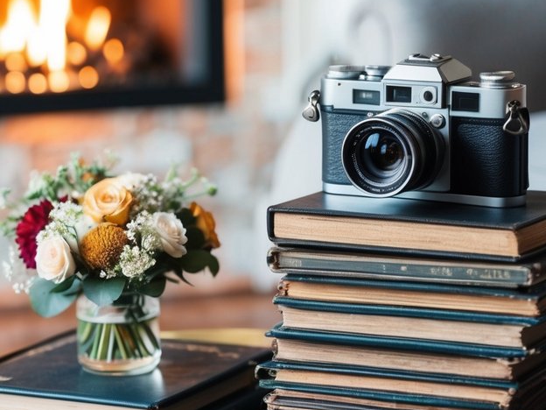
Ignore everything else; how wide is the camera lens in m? ~0.06 m.
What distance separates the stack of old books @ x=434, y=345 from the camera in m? ~1.30 m.
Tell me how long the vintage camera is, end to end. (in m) ~0.15 m.
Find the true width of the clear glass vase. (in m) ~0.06 m.
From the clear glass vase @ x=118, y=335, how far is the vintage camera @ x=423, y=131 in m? ~0.28 m.
